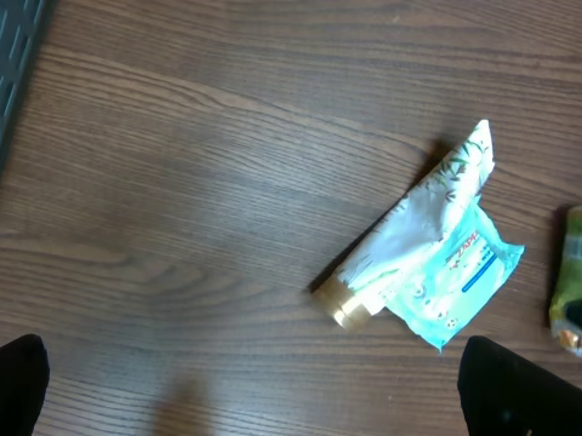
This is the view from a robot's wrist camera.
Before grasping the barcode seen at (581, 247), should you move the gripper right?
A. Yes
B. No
A.

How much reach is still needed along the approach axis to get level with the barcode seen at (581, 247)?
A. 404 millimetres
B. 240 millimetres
B.

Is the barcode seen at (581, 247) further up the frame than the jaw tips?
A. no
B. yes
B.

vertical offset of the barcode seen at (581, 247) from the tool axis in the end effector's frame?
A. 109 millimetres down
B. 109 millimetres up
A.

